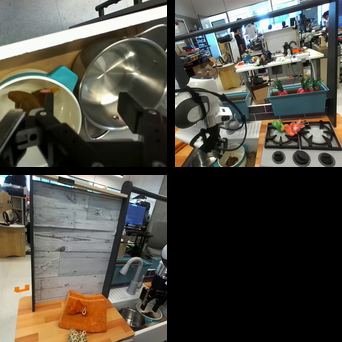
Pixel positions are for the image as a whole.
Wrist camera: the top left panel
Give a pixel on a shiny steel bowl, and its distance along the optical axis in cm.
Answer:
(121, 64), 26.3 cm

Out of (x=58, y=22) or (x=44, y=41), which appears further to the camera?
(x=58, y=22)

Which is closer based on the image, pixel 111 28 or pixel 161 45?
pixel 111 28

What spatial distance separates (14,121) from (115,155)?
0.062 m

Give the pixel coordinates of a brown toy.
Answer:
(23, 99)

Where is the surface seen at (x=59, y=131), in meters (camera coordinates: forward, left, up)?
(0.091, 0.013, -0.026)

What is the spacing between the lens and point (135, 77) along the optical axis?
270 mm

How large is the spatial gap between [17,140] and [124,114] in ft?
0.299

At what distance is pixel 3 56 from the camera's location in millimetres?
158

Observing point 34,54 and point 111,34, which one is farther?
point 111,34

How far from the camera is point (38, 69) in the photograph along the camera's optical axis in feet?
0.802

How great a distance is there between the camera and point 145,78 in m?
0.263

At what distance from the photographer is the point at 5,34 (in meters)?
0.652

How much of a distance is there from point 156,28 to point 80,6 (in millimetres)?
557

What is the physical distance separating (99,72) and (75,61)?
0.038m

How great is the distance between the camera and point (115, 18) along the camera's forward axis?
0.189 m

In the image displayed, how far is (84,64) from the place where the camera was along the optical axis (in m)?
0.218

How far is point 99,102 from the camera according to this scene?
26.4cm

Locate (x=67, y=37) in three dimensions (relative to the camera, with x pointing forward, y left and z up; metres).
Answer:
(0.177, 0.017, 0.047)
